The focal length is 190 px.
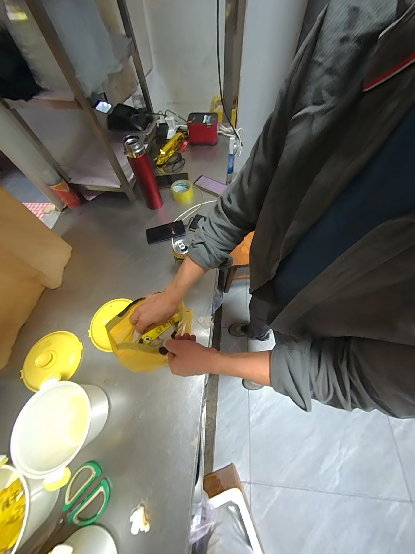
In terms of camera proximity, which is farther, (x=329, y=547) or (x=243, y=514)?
(x=329, y=547)

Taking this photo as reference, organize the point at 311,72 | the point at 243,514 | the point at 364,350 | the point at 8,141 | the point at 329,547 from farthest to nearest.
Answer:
the point at 329,547 → the point at 243,514 → the point at 8,141 → the point at 364,350 → the point at 311,72

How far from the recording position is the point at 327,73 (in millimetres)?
174

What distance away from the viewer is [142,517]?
0.427m

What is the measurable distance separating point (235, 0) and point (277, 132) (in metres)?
1.036

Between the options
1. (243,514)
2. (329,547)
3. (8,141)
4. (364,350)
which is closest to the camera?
(364,350)

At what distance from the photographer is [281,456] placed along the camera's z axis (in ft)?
3.408

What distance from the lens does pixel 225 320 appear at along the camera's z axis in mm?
1365

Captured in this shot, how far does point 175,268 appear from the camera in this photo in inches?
27.41

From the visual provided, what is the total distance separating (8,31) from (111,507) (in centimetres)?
123.0

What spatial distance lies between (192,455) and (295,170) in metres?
0.654

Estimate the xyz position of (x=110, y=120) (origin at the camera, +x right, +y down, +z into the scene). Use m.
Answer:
(-0.461, -0.746, 0.884)

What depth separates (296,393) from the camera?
0.924 ft

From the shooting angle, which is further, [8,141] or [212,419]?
[212,419]

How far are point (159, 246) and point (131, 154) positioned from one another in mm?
331

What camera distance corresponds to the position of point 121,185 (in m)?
0.830

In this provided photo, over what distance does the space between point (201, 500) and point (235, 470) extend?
58.2 cm

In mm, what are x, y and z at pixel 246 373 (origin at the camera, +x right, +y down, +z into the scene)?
(66, 163, 313)

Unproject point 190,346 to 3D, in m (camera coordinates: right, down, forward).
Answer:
(-0.034, 0.138, 0.369)

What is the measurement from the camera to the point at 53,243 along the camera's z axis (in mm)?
715

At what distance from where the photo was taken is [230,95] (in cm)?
98.0

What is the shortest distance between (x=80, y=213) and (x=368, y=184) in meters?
1.029

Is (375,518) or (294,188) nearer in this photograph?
(294,188)
